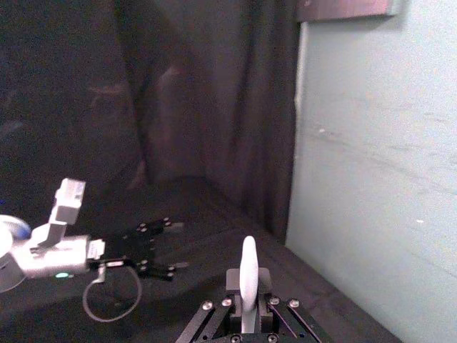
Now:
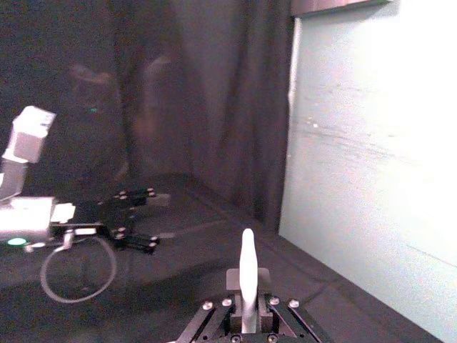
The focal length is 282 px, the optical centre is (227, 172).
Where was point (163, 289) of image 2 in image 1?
[181, 303]
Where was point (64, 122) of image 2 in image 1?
[85, 138]
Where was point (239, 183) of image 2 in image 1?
[249, 183]
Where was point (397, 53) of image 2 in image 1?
[401, 67]
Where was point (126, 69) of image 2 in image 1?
[139, 85]
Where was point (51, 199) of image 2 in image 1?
[85, 238]
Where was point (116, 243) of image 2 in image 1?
[140, 272]
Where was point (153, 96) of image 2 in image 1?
[165, 107]
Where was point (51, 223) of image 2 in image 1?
[87, 259]
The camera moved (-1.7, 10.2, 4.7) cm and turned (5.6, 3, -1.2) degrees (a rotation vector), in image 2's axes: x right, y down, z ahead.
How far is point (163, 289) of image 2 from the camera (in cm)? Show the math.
Same point in image 1: (181, 303)
Lens distortion: small
Corrected for the turn = (181, 303) rotated by (-5.6, -3, 1.2) degrees = (160, 339)
Parallax in y = 339 − 289 = 50 px
Pixels from centre = 339 − 172 = 167 px
Depth = (focal length × move down − pixels from centre × move ahead) ÷ parallax = (282 × 10.2 − 167 × 4.7) ÷ 50 = (2876.4 − 784.9) ÷ 50 = 2091.5 ÷ 50 = 41.8 cm
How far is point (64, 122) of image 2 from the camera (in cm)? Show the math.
Same point in image 1: (85, 138)
Lens distortion: small
Corrected for the turn = (85, 138) rotated by (-5.6, -3, 1.2) degrees = (68, 162)
Parallax in y = 162 − 122 = 40 px
Pixels from centre = 162 − 172 = -10 px
Depth = (focal length × move down − pixels from centre × move ahead) ÷ parallax = (282 × 10.2 − (-10) × 4.7) ÷ 40 = (2876.4 − (-47)) ÷ 40 = 2923.4 ÷ 40 = 73.1 cm
